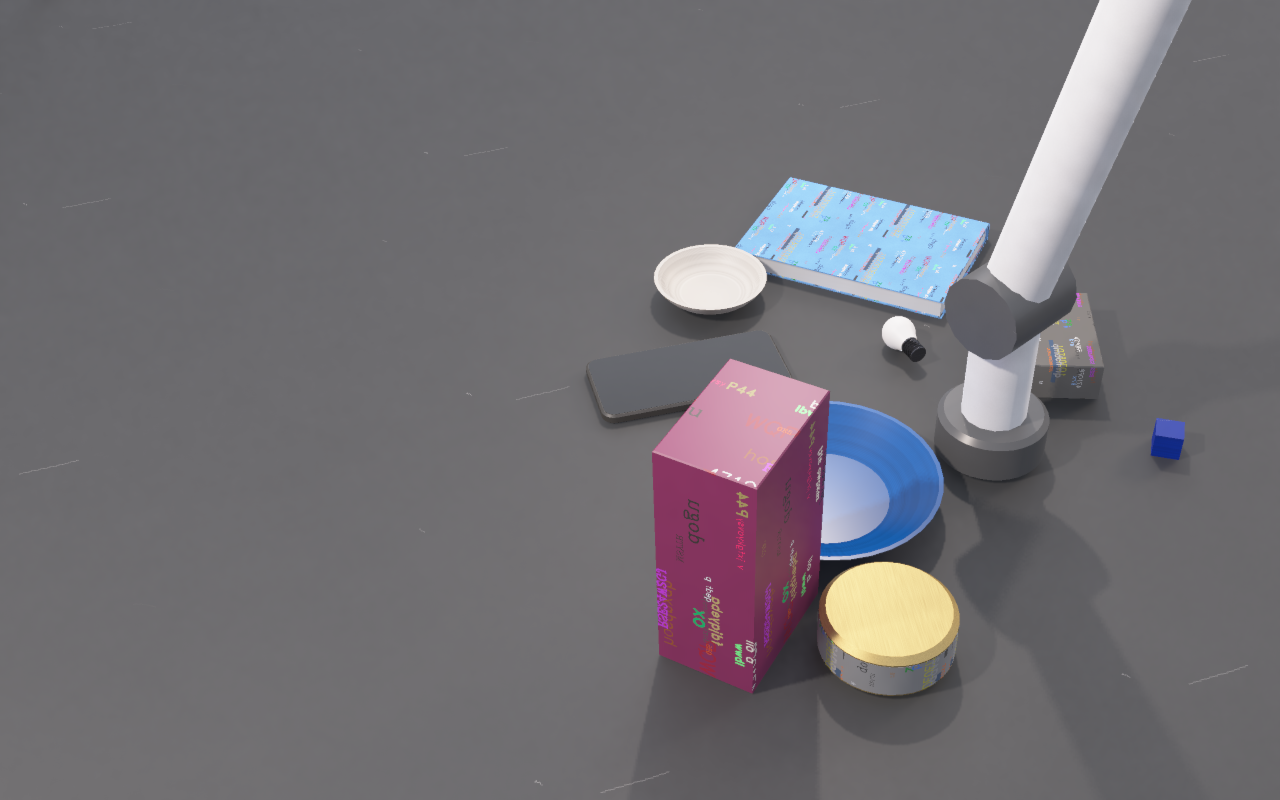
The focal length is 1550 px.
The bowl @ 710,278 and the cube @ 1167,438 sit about 0.382 meters from each other.
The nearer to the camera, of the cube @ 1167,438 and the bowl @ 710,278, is the cube.
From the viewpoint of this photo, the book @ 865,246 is 1.270 meters away.
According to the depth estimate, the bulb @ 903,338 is 1.170 meters from the camera.
